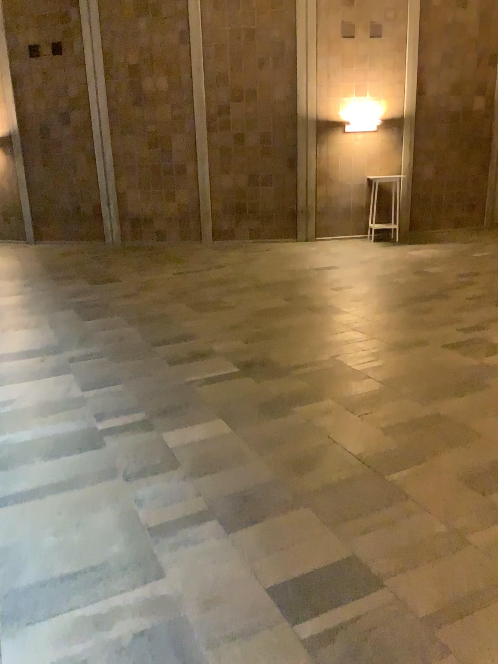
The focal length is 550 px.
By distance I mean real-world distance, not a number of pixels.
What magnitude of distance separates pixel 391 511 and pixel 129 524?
46.3 inches

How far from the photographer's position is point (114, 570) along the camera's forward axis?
2168 millimetres

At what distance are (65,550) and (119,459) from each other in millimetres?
748

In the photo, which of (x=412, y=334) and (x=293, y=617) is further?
(x=412, y=334)

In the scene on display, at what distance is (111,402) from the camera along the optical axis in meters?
3.76

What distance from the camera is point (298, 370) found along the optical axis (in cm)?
419

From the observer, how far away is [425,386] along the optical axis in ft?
12.6

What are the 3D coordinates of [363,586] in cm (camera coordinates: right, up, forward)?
(43, -97, 205)

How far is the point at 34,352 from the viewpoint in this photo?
188 inches

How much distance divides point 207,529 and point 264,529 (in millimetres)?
249

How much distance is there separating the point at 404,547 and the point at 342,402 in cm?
145

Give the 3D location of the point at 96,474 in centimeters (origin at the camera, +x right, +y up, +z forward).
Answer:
(-79, -78, 286)

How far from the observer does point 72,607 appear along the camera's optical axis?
1994mm

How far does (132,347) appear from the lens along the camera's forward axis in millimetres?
4840

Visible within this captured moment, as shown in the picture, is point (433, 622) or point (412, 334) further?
point (412, 334)

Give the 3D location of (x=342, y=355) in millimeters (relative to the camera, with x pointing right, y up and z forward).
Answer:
(771, -250, 4488)

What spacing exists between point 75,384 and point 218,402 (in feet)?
3.77

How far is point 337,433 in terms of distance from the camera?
322 cm

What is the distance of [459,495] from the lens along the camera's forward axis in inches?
101

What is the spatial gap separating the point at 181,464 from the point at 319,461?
0.73 m
